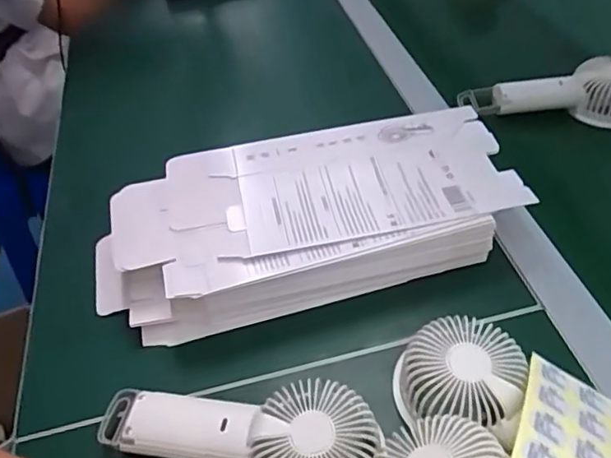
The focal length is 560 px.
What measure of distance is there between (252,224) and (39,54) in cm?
70.3

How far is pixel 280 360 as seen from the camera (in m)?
0.424

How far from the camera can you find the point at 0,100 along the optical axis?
36.90 inches

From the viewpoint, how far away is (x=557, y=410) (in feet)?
1.103

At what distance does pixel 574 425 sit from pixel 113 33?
0.790m

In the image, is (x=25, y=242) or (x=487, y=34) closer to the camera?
(x=25, y=242)

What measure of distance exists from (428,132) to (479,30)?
148.6 centimetres

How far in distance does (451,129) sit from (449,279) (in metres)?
0.141

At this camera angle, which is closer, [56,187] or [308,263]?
[308,263]

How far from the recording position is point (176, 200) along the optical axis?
48.2 centimetres

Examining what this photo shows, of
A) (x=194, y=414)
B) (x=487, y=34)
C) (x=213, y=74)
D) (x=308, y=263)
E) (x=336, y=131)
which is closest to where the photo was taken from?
(x=194, y=414)

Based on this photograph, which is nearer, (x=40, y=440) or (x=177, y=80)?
(x=40, y=440)

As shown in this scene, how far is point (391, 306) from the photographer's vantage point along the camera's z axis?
0.454 metres

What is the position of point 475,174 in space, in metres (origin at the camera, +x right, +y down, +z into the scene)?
(0.143, -0.045, 0.467)

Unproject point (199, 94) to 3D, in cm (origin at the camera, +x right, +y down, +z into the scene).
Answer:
(-19.3, -24.5, 101.8)

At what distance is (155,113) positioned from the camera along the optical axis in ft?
3.267

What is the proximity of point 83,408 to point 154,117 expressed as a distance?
0.682 metres

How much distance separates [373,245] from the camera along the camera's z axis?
426 mm

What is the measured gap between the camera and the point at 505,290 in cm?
44.7

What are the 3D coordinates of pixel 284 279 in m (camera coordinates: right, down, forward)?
(-0.016, 0.038, 0.426)

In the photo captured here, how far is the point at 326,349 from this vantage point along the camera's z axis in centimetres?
42.7

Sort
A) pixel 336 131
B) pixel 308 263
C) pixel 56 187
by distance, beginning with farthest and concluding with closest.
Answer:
pixel 56 187 > pixel 336 131 > pixel 308 263

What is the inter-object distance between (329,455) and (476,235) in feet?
0.669
